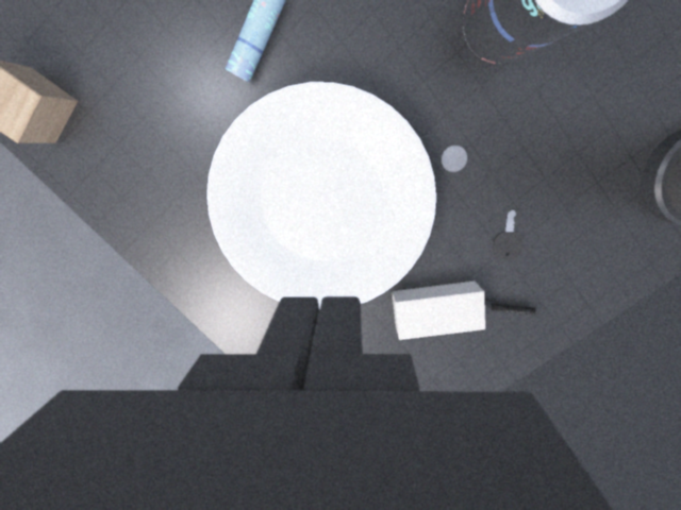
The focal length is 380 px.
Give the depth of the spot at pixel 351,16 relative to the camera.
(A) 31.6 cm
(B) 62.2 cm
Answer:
A
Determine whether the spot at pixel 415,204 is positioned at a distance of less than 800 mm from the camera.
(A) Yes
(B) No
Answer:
A
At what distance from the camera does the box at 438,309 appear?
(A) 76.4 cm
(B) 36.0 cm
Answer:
B
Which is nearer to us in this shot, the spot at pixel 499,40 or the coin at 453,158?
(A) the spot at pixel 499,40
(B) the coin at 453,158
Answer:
A
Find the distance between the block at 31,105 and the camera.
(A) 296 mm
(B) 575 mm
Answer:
A
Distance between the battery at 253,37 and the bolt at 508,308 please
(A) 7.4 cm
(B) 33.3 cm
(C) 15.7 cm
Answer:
B
